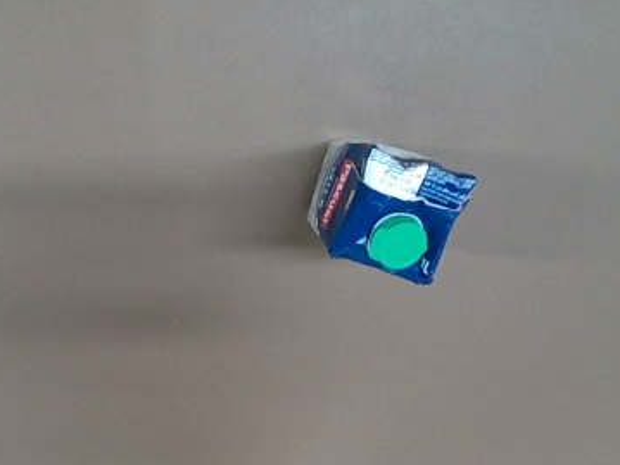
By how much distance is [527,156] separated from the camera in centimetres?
59.2

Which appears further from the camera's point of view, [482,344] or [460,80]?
[482,344]

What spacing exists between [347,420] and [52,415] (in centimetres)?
28.7

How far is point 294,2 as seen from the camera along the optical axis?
555mm

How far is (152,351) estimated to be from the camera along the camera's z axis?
0.61 m

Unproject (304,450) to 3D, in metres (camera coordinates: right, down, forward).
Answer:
(-0.005, 0.213, 0.637)

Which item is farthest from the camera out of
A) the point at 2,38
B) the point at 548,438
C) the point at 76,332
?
the point at 548,438

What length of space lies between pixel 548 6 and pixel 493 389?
333 millimetres

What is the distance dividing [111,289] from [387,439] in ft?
0.98

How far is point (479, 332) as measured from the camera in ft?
2.04

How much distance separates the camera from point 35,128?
0.56 meters

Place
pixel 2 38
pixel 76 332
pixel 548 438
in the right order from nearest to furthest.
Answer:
pixel 2 38 < pixel 76 332 < pixel 548 438

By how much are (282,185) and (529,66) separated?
0.727 ft

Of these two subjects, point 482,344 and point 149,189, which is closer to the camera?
point 149,189

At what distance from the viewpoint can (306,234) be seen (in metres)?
0.59

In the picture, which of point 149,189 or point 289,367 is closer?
point 149,189

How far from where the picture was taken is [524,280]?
61.5 cm

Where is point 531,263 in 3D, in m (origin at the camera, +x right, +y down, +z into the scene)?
(0.194, 0.029, 0.612)

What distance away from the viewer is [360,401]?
630 millimetres

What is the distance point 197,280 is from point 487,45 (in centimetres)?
31.1

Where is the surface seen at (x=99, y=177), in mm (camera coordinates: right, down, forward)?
(-183, -48, 572)

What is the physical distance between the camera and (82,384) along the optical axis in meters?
0.61

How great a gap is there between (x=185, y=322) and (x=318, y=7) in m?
0.29
